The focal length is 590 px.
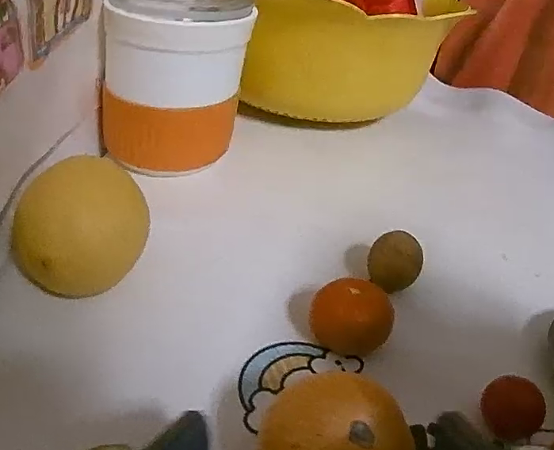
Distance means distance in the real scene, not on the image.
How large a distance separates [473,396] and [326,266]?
0.317 ft

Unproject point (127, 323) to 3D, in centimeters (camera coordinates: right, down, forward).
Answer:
(-6.1, 3.9, 23.2)

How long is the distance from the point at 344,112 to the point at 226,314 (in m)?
0.204

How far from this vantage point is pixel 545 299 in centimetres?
28.5

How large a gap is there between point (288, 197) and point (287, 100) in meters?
0.089

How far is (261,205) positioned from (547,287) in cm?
16.3

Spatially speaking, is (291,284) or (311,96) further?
(311,96)

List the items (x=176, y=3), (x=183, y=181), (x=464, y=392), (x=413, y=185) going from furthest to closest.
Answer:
(x=413, y=185), (x=183, y=181), (x=176, y=3), (x=464, y=392)

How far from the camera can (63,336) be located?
220mm

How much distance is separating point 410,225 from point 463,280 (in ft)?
0.164

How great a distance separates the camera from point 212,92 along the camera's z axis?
31.3cm

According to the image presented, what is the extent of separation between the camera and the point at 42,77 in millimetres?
247

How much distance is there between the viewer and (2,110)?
21.4 centimetres

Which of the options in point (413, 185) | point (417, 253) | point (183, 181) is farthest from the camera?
point (413, 185)

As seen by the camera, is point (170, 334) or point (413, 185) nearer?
point (170, 334)

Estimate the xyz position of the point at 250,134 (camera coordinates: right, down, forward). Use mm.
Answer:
(-19, -61, 395)

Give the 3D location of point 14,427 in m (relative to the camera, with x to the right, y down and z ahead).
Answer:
(-0.092, 0.067, 0.180)

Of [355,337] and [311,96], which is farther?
[311,96]

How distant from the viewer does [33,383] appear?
0.649 ft

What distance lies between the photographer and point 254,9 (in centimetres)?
31.5

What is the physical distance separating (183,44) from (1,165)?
11.4cm

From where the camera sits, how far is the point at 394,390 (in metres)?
0.222

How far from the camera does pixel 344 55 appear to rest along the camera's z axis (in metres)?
0.357
